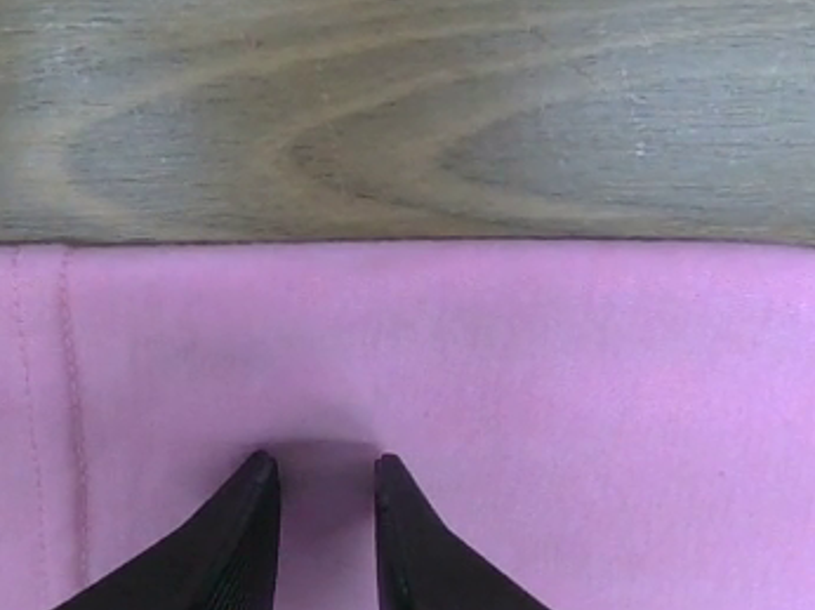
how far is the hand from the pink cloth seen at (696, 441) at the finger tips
63 mm

